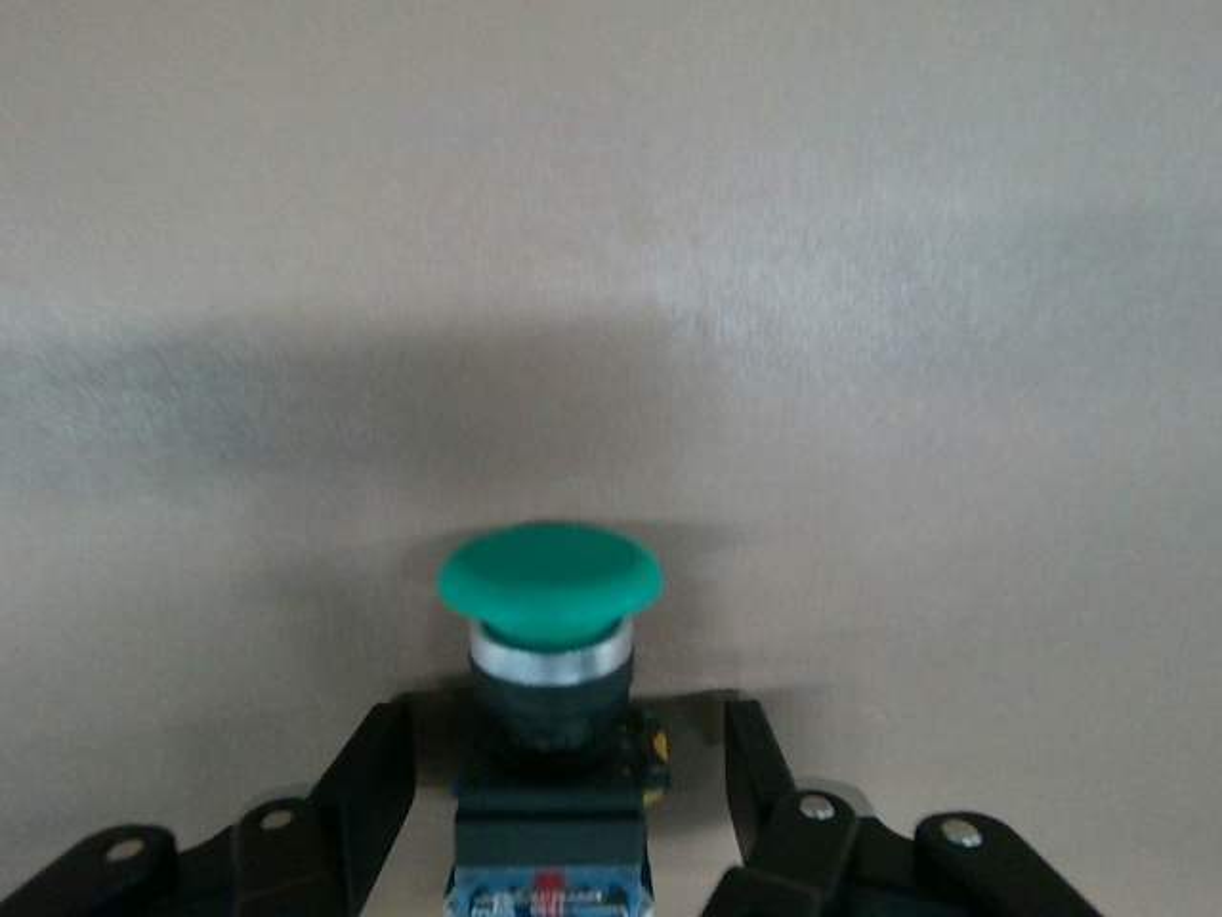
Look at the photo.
1. what depth is the green-capped button at
Don't use digits.
one hundred twenty-seven millimetres
2. Whats the length of the green-capped button
Don't use digits.
forty millimetres
